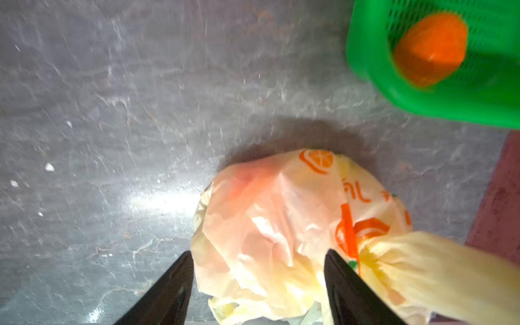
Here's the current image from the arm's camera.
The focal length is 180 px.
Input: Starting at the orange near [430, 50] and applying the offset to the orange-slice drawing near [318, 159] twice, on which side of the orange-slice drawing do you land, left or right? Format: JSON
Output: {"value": "left"}
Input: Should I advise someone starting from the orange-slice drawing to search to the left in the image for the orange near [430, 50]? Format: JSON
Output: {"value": "no"}
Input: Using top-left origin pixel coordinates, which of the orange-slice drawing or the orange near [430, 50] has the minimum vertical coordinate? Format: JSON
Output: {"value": "the orange"}
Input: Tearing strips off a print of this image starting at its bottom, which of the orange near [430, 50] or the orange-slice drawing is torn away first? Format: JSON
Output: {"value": "the orange-slice drawing"}
